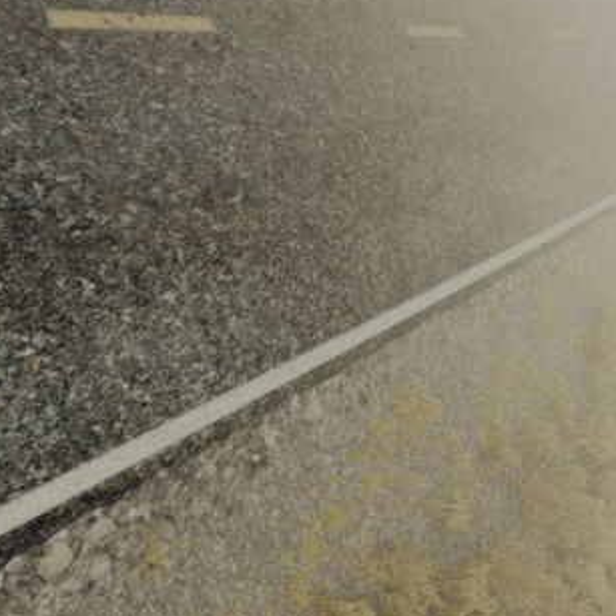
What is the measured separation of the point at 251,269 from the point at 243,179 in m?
0.93

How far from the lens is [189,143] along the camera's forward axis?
585 cm

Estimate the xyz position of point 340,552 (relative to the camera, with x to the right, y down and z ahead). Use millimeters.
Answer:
(216, 2141, 6309)

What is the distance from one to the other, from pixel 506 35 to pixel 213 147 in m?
8.42

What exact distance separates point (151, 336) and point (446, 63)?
727cm

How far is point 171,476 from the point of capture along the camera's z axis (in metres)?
5.22

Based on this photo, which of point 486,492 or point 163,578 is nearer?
point 163,578

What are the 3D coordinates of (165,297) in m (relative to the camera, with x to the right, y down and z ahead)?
(-1.22, -0.10, 5.32)

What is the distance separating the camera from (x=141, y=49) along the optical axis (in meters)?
5.66

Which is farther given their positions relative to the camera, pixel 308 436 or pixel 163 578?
pixel 308 436

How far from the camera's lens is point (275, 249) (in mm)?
6416

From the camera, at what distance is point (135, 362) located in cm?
501

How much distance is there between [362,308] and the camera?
7235 millimetres

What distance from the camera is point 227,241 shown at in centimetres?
596

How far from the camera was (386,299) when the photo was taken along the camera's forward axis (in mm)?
7580

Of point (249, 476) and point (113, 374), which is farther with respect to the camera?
point (249, 476)

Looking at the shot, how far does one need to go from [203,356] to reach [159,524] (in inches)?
52.6

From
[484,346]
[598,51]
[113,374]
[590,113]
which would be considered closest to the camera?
[113,374]

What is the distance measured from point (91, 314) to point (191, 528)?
6.17 feet

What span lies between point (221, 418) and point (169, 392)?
0.58 meters

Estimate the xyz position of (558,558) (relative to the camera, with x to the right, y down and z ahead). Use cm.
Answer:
(294, 296, 908)

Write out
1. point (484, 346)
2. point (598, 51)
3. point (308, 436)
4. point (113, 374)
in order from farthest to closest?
point (598, 51), point (484, 346), point (308, 436), point (113, 374)

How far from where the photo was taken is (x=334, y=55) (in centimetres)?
795
